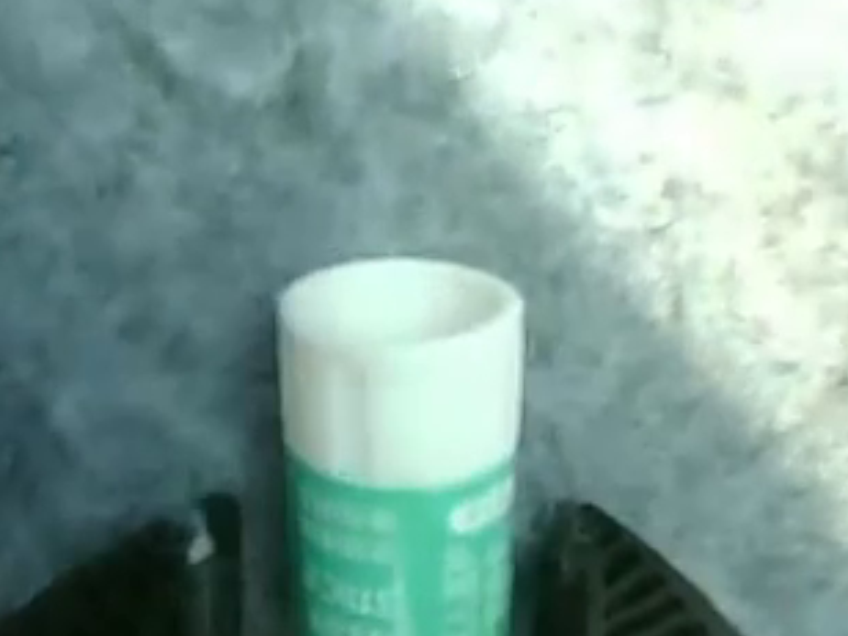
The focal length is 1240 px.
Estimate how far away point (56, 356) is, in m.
0.11
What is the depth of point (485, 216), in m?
0.11
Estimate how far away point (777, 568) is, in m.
0.12
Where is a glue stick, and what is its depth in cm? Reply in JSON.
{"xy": [395, 348], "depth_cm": 9.7}
